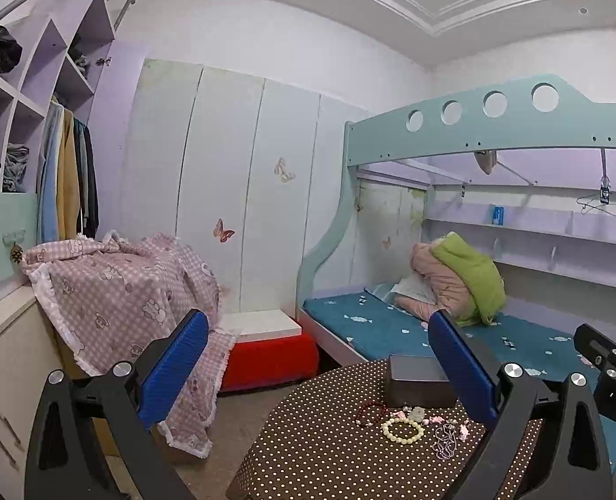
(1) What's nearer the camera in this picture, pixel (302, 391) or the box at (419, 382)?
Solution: The box at (419, 382), I think.
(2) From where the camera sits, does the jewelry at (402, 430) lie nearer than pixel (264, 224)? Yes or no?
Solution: Yes.
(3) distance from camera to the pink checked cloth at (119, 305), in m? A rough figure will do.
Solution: Its depth is about 0.64 m.
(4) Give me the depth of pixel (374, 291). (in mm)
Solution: That's 1958 mm.
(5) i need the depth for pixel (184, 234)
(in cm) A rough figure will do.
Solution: 140 cm from the camera.
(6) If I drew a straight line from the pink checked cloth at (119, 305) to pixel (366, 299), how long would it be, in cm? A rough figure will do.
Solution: About 156 cm apart.
